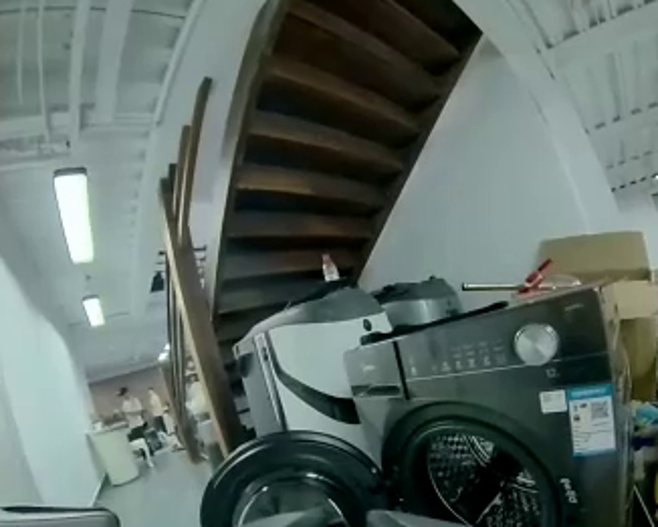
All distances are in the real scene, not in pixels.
Between the spot at pixel (x=344, y=271) and the spot at pixel (x=188, y=429), the distance is 268 cm.
Between the spot at pixel (x=350, y=103) and the spot at pixel (x=225, y=202), the distance is 92 cm.
Between the spot at pixel (x=61, y=291) and the spot at pixel (x=182, y=481), the distance is 295 cm.
The spot at pixel (x=188, y=429) sits 314 cm from the camera.
The spot at pixel (x=182, y=481) is at a depth of 258 cm.
The distance from the camera to the spot at pixel (x=344, y=271) is 260 cm.
The camera is separated from the spot at pixel (x=225, y=202) by 167 cm.
